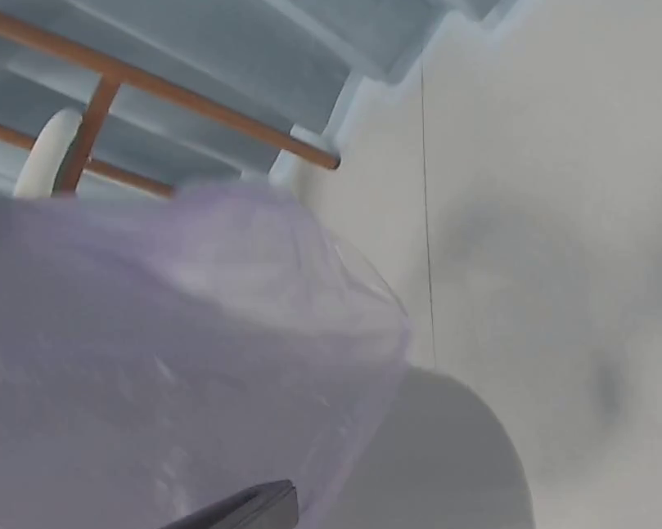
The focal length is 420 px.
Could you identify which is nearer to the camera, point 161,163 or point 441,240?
point 441,240

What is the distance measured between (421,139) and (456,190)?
0.409 feet

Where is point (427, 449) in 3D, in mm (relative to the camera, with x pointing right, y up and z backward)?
(99, -210, -451)

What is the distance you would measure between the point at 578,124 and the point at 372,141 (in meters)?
0.360

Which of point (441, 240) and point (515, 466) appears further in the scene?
point (441, 240)

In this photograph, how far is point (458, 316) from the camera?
0.463 m

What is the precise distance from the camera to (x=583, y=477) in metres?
0.302

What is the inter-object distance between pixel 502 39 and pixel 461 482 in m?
0.575

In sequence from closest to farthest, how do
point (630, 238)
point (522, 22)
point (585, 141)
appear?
point (630, 238), point (585, 141), point (522, 22)

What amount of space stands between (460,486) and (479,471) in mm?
31

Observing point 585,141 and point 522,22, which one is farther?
point 522,22

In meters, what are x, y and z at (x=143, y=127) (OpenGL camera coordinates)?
(-0.400, 0.274, -0.888)

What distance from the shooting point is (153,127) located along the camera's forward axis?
80.8 cm

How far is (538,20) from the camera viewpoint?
47.5 centimetres

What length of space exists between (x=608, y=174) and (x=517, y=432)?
0.918 ft

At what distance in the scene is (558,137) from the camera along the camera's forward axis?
41.0 cm

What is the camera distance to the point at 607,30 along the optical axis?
0.385 m

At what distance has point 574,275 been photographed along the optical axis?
361mm

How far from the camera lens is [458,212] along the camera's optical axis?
0.501 metres

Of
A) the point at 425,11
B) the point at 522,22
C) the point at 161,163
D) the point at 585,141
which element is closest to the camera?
the point at 585,141

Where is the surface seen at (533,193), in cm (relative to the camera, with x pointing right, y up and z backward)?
(21.5, 8.1, -42.0)

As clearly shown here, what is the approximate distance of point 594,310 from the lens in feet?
1.099

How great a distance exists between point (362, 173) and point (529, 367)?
1.394 ft
